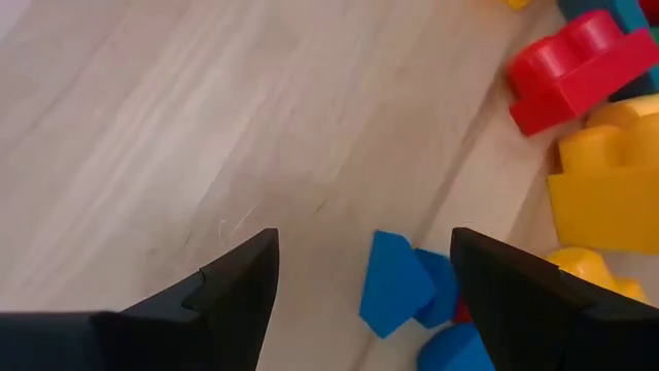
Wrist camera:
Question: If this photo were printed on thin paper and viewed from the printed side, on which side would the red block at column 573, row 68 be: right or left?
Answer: right

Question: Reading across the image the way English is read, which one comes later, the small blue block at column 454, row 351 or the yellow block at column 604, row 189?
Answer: the yellow block

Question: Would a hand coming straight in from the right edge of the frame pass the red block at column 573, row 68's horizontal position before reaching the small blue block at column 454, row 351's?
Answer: yes

